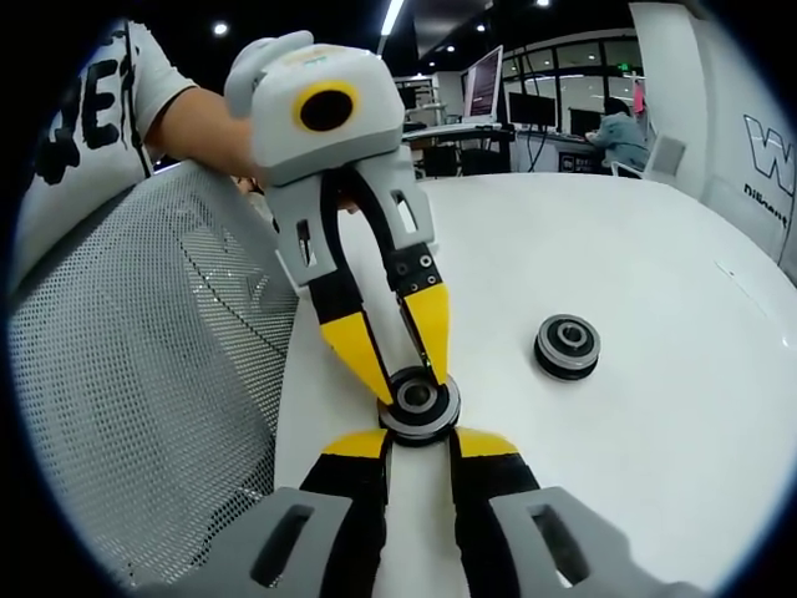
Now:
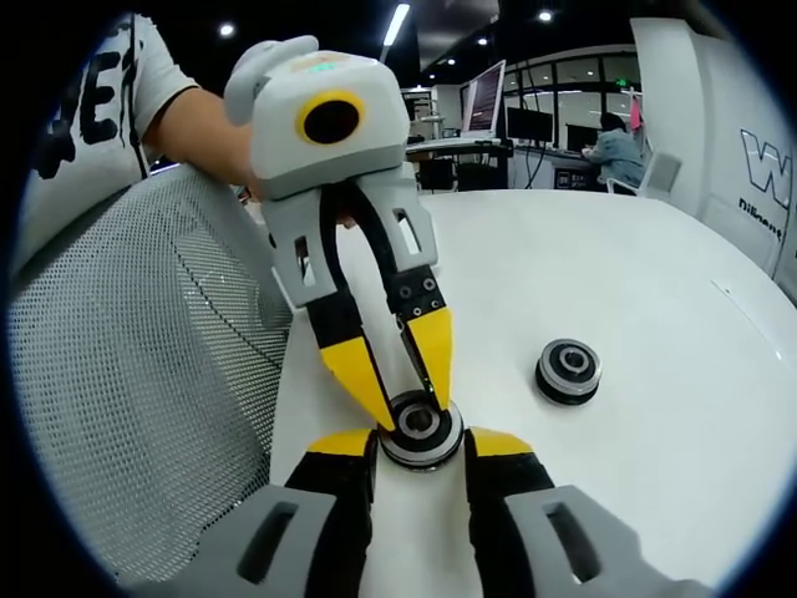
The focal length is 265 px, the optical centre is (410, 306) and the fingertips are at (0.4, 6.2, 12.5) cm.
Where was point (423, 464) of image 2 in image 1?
[420, 438]
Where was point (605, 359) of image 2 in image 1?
[604, 335]
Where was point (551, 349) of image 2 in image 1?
[549, 324]
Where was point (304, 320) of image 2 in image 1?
[306, 299]
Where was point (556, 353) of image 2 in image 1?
[554, 328]
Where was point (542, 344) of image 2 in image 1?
[540, 320]
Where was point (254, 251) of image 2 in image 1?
[258, 239]
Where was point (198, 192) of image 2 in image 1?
[202, 187]
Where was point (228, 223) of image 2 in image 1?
[232, 215]
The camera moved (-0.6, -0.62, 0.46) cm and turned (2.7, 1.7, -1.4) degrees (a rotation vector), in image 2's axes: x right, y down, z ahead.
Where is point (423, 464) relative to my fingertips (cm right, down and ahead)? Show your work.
Same point in image 1: (420, 438)
Lens distortion: too large to triangulate
Estimated depth ≈ 10.5 cm
Right of the camera ≈ 0.6 cm
Down from the camera ≈ 7.2 cm
Offset = (right, down, depth) − fingertips = (0.6, 7.2, 10.5) − (0.4, 6.2, 12.5) = (0.2, 1.0, -2.0) cm
Between the fingers? maybe
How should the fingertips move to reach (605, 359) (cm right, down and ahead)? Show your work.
Same point in image 1: (604, 335)
Lens distortion: too large to triangulate
Estimated depth ≈ 14.8 cm
Right of the camera ≈ 13.9 cm
Down from the camera ≈ 3.8 cm
Offset = (right, down, depth) − fingertips = (13.9, 3.8, 14.8) − (0.4, 6.2, 12.5) = (13.5, -2.4, 2.3) cm
Between the fingers? no
